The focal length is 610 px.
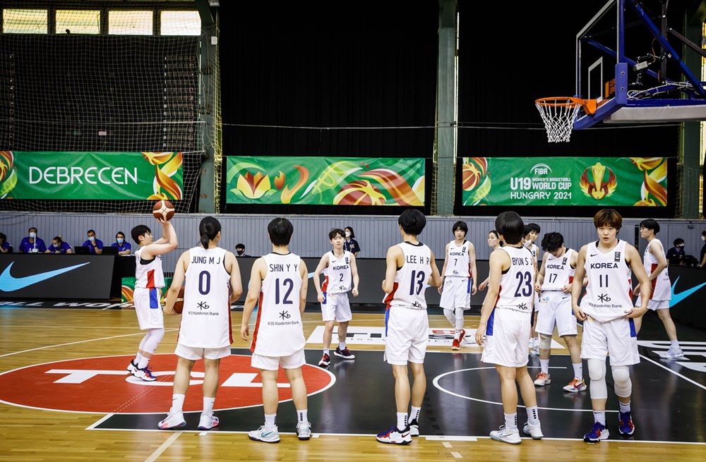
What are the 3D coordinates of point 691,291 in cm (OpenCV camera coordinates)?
(728, 131, 1302)

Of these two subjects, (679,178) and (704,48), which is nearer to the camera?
(704,48)

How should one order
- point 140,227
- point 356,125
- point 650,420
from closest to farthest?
point 650,420, point 140,227, point 356,125

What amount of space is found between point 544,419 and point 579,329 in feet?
22.0

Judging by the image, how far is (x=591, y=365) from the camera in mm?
5426

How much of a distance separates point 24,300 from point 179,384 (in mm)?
12022

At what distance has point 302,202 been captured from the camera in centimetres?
1845

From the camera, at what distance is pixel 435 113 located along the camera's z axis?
19.0 metres

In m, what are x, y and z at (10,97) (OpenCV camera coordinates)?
(-10.73, -4.18, 18.98)

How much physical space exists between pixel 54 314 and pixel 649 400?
11.8m

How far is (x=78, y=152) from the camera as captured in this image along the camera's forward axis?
1838cm

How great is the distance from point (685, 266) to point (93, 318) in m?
12.9

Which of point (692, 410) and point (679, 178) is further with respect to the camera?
point (679, 178)

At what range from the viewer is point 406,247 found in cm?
550

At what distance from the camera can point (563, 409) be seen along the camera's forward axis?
648 cm

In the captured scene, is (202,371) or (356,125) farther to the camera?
(356,125)

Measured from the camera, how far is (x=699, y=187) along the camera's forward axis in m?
18.2

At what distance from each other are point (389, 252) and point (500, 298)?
1.05 meters

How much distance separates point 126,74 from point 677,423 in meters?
18.0

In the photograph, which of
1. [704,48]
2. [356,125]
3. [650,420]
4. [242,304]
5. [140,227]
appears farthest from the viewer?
[356,125]

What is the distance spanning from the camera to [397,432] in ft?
17.4

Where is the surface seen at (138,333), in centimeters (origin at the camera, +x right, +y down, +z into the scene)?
(-397, 189, 1117)

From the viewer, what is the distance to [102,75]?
1905 centimetres
